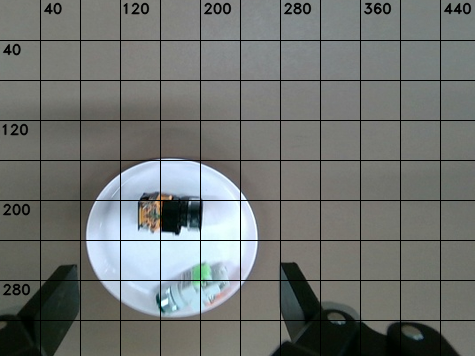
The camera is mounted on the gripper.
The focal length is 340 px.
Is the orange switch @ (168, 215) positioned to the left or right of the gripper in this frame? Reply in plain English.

Confirmed: left.

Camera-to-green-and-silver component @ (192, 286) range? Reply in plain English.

Estimated at 36.6 cm.

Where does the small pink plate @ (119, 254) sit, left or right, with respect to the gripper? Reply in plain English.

Going by the photo, left.

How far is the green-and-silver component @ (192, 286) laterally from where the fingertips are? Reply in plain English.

I'd say 0.3 cm to the right.

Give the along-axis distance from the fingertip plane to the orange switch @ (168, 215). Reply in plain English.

18.1 cm or so.

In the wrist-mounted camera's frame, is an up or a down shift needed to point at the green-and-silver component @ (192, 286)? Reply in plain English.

Move down in the image.

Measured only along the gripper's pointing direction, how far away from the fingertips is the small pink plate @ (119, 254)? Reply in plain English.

21.2 cm in the pointing direction.

